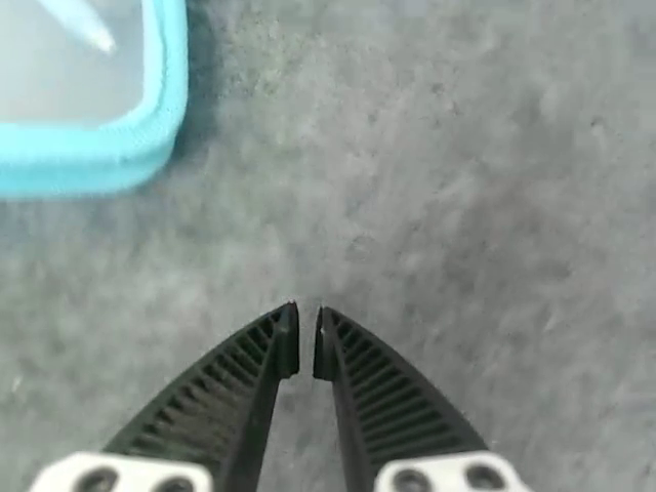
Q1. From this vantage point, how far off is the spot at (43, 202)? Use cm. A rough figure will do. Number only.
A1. 14

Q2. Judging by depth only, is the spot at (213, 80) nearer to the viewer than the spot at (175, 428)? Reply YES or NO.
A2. NO

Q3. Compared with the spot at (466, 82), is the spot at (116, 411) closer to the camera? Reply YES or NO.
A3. YES

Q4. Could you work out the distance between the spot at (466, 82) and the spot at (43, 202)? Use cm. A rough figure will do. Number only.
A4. 14

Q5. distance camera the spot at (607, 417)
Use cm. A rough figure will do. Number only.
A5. 15

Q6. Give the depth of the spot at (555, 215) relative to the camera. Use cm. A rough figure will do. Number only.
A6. 16

